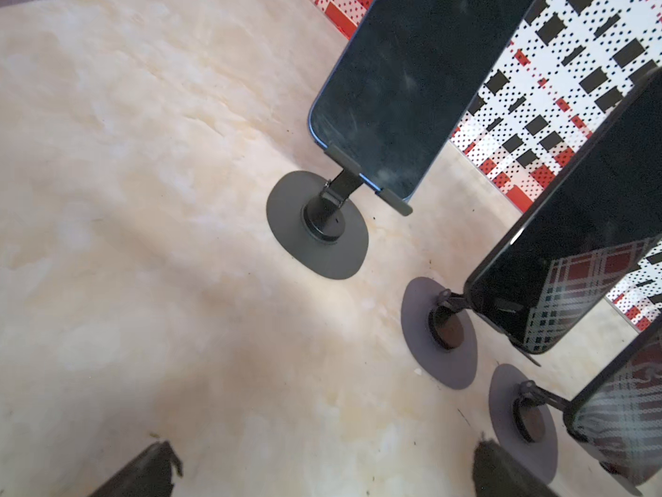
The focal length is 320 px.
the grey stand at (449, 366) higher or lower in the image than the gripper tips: higher
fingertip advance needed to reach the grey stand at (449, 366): 5.1 inches
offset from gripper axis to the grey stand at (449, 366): 3.9 inches to the right and 3.1 inches down
